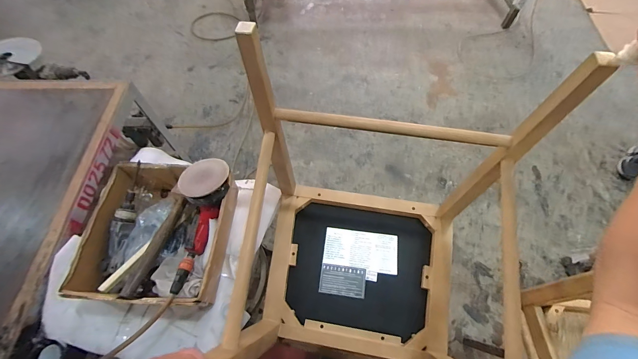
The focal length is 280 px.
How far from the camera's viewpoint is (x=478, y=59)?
208.6cm

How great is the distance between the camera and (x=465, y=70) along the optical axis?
2013mm

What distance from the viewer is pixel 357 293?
2.563ft

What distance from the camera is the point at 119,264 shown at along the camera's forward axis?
2.101ft

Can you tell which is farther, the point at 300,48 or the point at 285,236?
the point at 300,48

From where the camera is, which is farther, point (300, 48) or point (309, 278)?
point (300, 48)

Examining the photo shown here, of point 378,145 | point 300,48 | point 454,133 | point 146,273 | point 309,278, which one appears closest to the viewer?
point 454,133

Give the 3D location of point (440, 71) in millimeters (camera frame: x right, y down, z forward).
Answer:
(884, -788, 2045)

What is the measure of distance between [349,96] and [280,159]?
4.554 feet

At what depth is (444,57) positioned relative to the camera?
7.000 feet

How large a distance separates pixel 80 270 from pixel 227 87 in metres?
1.53

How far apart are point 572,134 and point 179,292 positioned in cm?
228.2

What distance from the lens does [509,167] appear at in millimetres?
548

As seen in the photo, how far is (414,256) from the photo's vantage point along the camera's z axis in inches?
32.55

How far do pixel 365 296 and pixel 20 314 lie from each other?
0.82m

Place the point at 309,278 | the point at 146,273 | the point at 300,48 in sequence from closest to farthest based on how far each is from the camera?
1. the point at 146,273
2. the point at 309,278
3. the point at 300,48

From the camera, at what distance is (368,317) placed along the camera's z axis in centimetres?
74.9

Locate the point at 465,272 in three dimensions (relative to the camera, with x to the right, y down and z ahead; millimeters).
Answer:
(716, 456, 1369)

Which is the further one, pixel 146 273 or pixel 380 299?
pixel 380 299

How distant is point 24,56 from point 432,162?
76.54 inches

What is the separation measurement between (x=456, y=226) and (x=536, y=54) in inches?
64.27

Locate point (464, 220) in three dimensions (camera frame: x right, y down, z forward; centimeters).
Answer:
(78.3, 22.1, 150.5)

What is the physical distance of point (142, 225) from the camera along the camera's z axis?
0.67 meters
